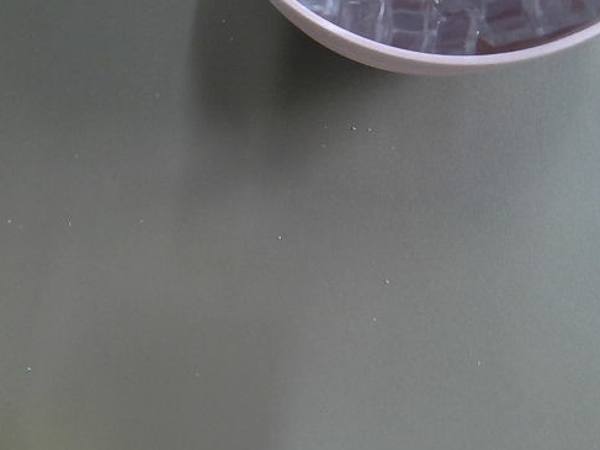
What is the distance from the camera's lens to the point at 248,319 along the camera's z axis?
0.296m

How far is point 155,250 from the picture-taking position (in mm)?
296

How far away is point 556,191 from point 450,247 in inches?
2.41

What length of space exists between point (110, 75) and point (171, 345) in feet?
0.483

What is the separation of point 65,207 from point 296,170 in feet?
0.406

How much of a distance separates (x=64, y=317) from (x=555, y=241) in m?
0.257

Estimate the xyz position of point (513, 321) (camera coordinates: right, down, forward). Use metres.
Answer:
(0.108, 0.049, 0.297)

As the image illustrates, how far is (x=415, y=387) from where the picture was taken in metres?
0.295

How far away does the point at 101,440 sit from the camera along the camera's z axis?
0.960 ft

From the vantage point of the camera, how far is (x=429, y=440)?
0.965 feet

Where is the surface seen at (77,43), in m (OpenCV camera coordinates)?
(-0.120, -0.098, 0.300)

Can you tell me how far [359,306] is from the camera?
29.7 centimetres

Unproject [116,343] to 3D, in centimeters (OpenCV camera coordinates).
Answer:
(-9.6, 6.2, 29.5)

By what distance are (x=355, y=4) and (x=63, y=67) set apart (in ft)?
0.528

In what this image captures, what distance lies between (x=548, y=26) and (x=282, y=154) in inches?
5.30

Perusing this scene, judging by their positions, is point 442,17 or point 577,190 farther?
point 577,190

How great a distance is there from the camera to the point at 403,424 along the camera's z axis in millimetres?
294

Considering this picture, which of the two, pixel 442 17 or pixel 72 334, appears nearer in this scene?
pixel 442 17

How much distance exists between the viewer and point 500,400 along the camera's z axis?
29.5cm

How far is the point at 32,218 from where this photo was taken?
0.972 feet

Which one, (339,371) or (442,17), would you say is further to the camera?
(339,371)
